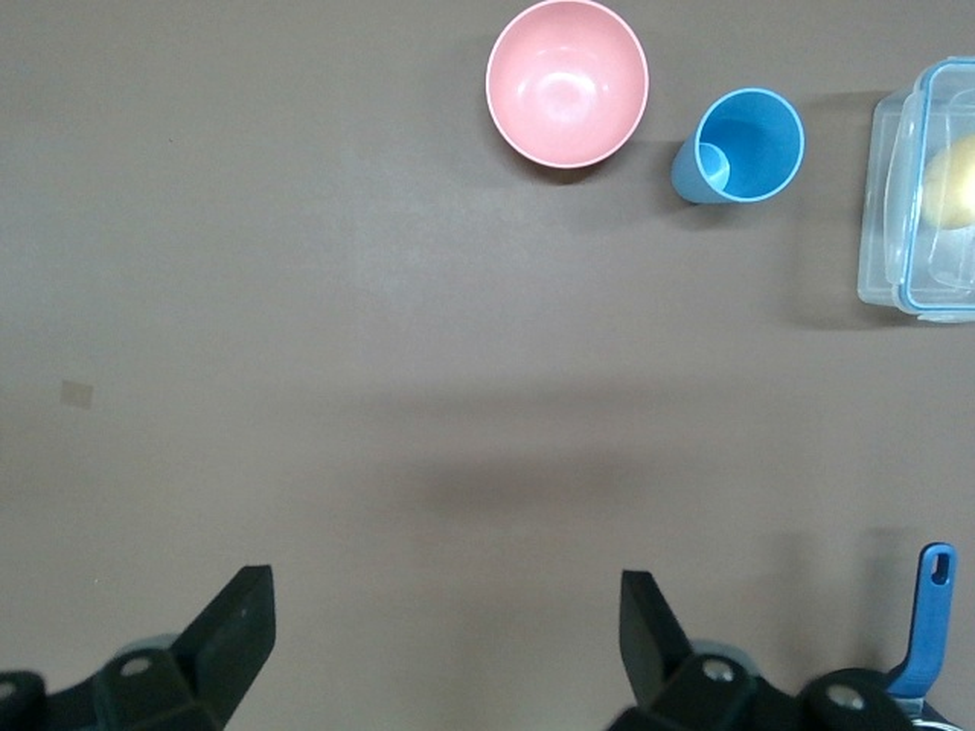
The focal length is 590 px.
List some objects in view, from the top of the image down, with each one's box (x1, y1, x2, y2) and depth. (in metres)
pink bowl: [486, 0, 649, 168]; 0.525 m
clear plastic container: [858, 58, 975, 323]; 0.513 m
blue cup: [672, 88, 804, 204]; 0.507 m
blue handled utensil: [887, 542, 957, 719]; 0.528 m

